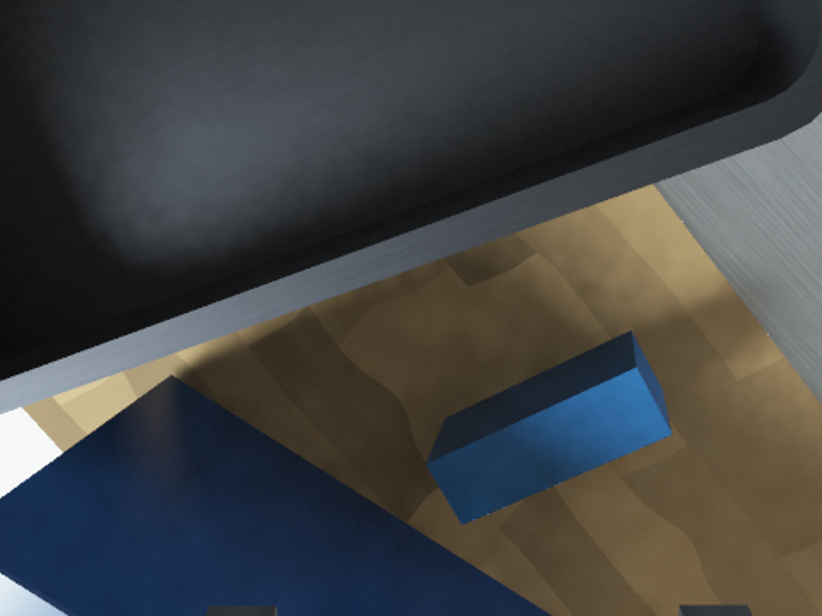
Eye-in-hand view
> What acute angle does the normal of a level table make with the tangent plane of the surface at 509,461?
90°
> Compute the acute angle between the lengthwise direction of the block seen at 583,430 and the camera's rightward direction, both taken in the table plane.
30°
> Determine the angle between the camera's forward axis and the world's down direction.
20°
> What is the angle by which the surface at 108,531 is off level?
90°
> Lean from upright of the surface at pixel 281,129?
90°
